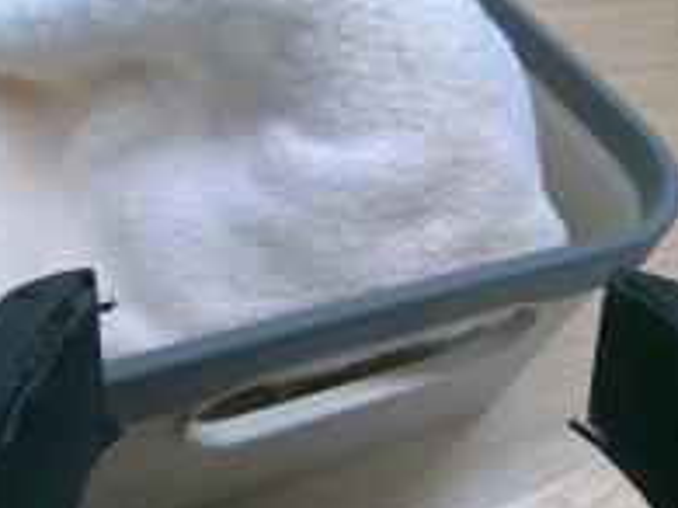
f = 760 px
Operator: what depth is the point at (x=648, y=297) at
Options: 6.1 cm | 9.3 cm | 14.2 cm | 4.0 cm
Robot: 9.3 cm
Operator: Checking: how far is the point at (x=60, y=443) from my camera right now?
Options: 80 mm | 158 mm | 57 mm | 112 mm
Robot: 80 mm
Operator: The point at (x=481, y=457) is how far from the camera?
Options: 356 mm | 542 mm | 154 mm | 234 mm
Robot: 234 mm
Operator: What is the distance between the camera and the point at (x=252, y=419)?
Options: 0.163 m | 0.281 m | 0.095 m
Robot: 0.163 m
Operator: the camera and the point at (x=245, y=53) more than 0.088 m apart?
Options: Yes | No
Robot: Yes
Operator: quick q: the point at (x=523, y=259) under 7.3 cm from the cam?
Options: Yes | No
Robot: No
